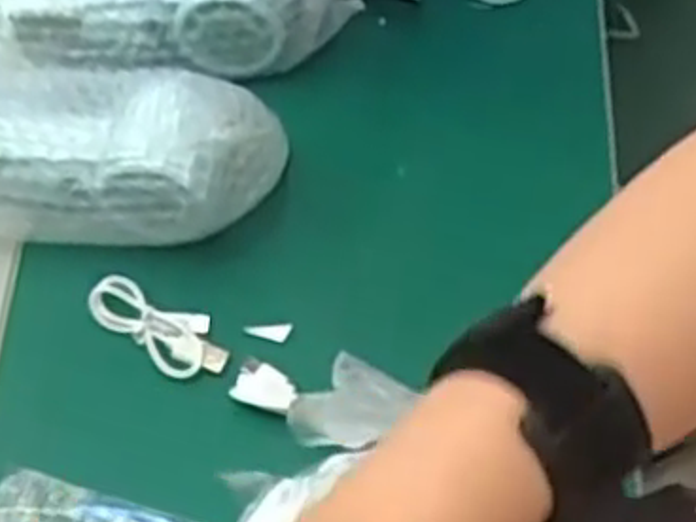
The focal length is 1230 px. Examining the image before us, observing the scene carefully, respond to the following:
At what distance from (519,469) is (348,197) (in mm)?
344

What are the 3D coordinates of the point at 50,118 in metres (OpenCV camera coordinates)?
(-0.139, -0.067, 0.577)

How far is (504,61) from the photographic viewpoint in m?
0.693

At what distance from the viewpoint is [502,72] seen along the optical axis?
690 millimetres

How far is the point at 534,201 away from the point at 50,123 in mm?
261

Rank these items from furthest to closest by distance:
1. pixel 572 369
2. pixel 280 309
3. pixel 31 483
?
pixel 280 309 > pixel 31 483 > pixel 572 369

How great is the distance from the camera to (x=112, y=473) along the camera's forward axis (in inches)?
25.56

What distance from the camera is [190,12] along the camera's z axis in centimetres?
63.4

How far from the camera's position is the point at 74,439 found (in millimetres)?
643

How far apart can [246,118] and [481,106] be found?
0.547ft

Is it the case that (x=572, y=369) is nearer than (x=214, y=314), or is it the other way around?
(x=572, y=369)

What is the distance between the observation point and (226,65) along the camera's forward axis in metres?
0.657

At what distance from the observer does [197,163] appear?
556mm

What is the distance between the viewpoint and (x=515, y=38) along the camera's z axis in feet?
2.293

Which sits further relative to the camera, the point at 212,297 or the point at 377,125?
the point at 377,125

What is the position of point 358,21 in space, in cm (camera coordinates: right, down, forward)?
(0.5, -12.9, 68.1)

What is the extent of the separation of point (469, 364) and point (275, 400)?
9.50 inches

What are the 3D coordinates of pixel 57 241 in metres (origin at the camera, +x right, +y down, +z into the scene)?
(-0.143, -0.010, 0.602)

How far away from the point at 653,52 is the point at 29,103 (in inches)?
48.78

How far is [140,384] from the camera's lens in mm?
639

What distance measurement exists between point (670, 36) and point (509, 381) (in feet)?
4.813

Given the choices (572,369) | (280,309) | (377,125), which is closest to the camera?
(572,369)

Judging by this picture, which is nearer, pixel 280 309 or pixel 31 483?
pixel 31 483
